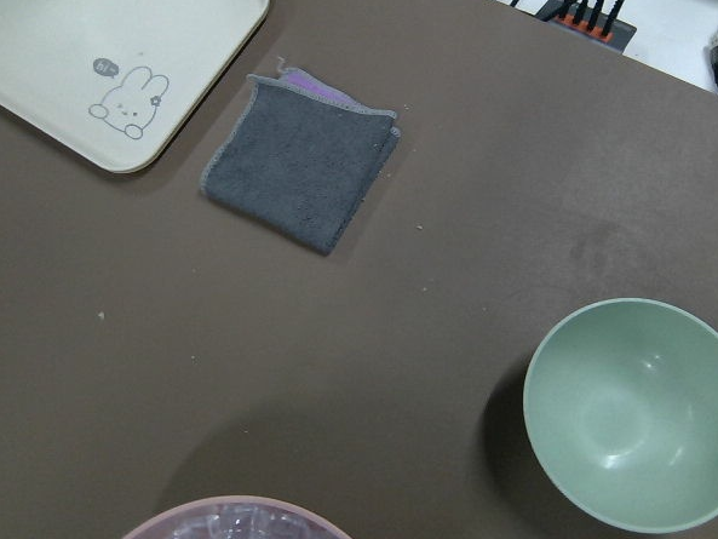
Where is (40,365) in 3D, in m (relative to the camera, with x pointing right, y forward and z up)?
(-0.244, 0.432, -0.073)

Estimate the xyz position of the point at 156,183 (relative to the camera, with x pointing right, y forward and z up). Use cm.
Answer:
(-16.8, 46.8, 7.1)

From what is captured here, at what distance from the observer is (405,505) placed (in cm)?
37.4

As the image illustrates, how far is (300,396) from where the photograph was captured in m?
0.404

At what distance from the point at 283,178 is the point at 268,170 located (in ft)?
0.050

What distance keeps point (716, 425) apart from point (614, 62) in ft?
0.958

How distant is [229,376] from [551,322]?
0.238 m

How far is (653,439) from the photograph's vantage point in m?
0.359

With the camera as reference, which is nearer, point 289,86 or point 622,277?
point 622,277

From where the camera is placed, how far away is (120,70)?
50.3 centimetres

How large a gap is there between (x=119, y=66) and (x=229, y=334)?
271 mm

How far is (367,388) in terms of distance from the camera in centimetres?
40.0

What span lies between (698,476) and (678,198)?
202 mm

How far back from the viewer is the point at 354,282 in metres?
0.425

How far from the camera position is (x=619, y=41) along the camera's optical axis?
549 mm

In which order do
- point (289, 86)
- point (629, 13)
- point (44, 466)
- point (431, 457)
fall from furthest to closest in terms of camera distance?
1. point (629, 13)
2. point (289, 86)
3. point (44, 466)
4. point (431, 457)

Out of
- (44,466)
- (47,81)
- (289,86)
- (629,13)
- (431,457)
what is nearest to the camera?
(431,457)

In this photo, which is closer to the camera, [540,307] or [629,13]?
[540,307]

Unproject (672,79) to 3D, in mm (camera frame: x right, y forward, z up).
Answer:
(252, 448, 153)

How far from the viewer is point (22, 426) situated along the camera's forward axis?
16.49 inches

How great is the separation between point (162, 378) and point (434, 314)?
207 mm

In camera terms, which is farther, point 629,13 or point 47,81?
point 629,13

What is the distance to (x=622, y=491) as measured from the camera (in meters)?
0.343
